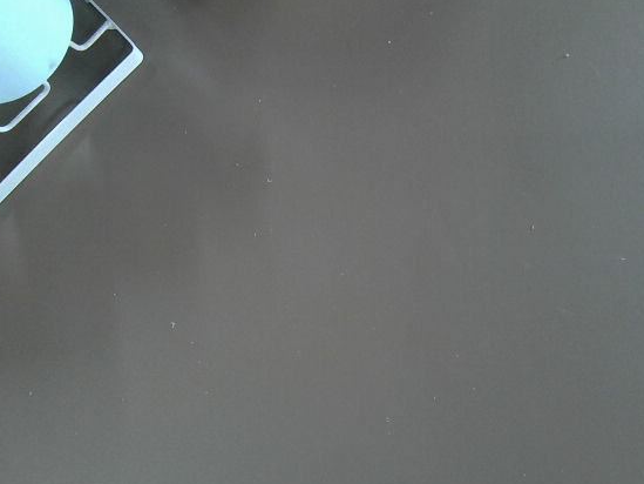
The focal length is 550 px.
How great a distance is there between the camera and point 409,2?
14.09 inches

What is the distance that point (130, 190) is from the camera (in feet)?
1.166

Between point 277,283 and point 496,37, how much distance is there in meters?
0.211

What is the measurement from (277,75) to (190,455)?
0.818 ft

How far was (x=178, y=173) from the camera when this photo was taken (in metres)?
0.355

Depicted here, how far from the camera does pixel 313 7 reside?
360mm

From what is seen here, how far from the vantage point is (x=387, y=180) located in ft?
1.149

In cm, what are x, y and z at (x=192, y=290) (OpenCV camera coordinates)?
(-8.3, 3.1, 34.9)

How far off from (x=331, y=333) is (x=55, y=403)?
0.601 ft

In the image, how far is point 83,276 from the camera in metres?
0.352

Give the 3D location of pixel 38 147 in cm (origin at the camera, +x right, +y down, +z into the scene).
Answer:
(-18.6, -6.2, 35.8)

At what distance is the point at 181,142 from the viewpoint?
14.03 inches

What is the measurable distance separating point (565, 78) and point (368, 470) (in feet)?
0.910

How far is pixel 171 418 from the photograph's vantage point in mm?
344

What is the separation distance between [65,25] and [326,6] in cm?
15.9

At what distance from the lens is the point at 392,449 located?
338 mm

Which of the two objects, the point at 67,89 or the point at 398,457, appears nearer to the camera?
the point at 398,457

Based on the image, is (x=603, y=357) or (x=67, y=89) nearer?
(x=603, y=357)

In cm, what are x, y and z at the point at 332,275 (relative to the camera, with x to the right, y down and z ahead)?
(0.7, 2.1, 34.7)

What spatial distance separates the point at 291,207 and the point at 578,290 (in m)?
0.188
